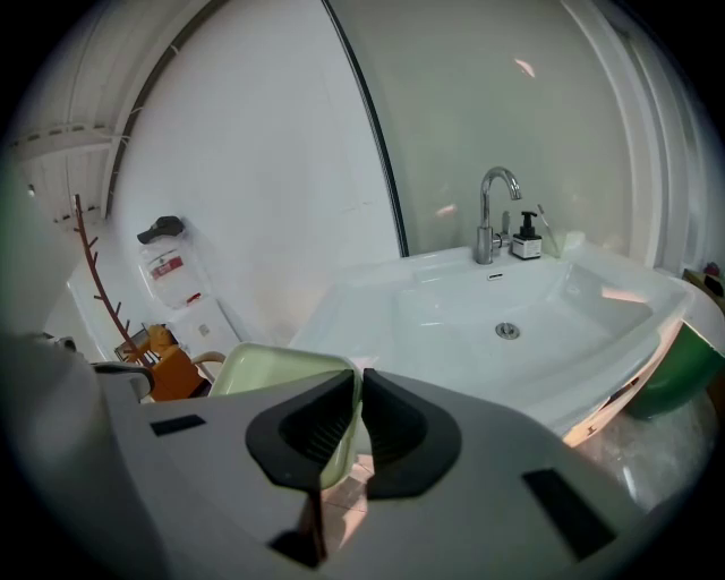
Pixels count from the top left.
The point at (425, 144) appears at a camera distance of 501mm.
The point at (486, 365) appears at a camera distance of 322mm.
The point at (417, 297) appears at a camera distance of 456mm.
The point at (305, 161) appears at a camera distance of 473mm.
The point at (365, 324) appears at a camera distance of 379mm.
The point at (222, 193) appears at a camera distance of 563mm.
